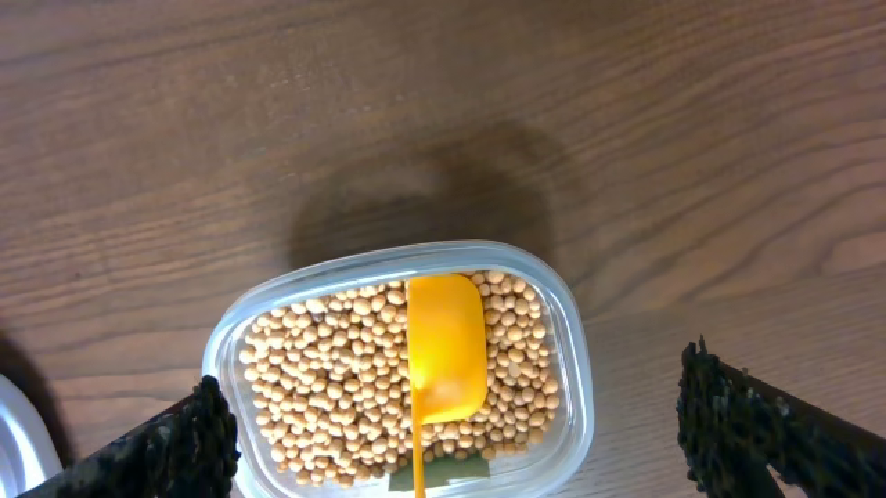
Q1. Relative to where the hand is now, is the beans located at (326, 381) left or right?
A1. left

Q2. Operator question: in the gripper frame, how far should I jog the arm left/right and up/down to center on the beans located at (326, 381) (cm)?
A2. 5.2 centimeters to the left; 7.0 centimeters down

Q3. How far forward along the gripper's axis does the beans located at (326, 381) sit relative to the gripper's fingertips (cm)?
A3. 8.9 centimeters

